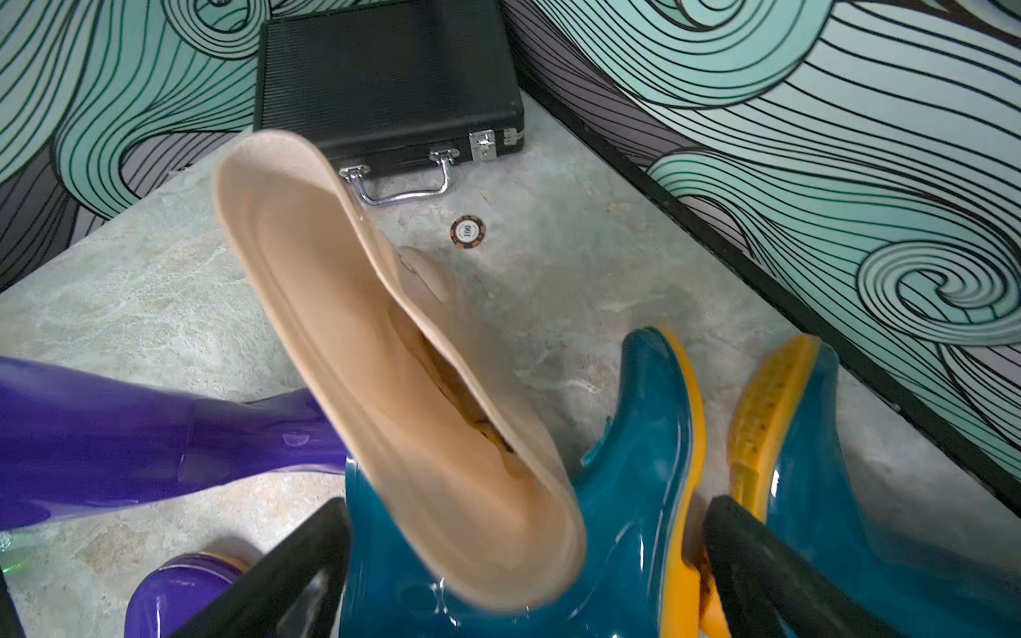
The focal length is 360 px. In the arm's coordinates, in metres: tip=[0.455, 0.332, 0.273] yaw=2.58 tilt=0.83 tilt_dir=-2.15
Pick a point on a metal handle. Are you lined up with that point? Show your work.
Metal handle: pixel (352, 174)
Going straight down, the gripper lands at: (516, 478)
Offset right in the picture ≈ -0.195 m
Offset up in the picture ≈ 0.306 m
Picture right, in the arm's axes = (cos(yaw), sin(yaw)) = (cos(2.58), sin(2.58)) = (-0.846, 0.533)
Picture up, in the arm's axes = (-sin(yaw), cos(yaw)) = (-0.533, -0.846)
Move = offset right × picture right + offset up × picture up = -0.195 × (-0.846, 0.533) + 0.306 × (-0.533, -0.846) = (0.002, -0.363) m
Target = tip + move = (0.455, 0.332) + (0.002, -0.363) = (0.457, -0.031) m
Distance to move = √(0.002² + (-0.363)²) = 0.363 m
Lined up (within 0.02 m)? 0.363 ≥ 0.02, so no
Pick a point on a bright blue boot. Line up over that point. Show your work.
Bright blue boot: pixel (633, 592)
Going straight down, the gripper lands at: (516, 478)
Offset right in the picture ≈ 0.086 m
Offset up in the picture ≈ -0.070 m
Picture right, in the arm's axes = (cos(yaw), sin(yaw)) = (cos(2.58), sin(2.58)) = (-0.846, 0.533)
Picture up, in the arm's axes = (-sin(yaw), cos(yaw)) = (-0.533, -0.846)
Move = offset right × picture right + offset up × picture up = 0.086 × (-0.846, 0.533) + (-0.070) × (-0.533, -0.846) = (-0.035, 0.105) m
Target = tip + move = (0.455, 0.332) + (-0.035, 0.105) = (0.420, 0.437) m
Distance to move = √((-0.035)² + 0.105²) = 0.111 m
Lined up before the move (within 0.02 m)? 0.111 ≥ 0.02, so no
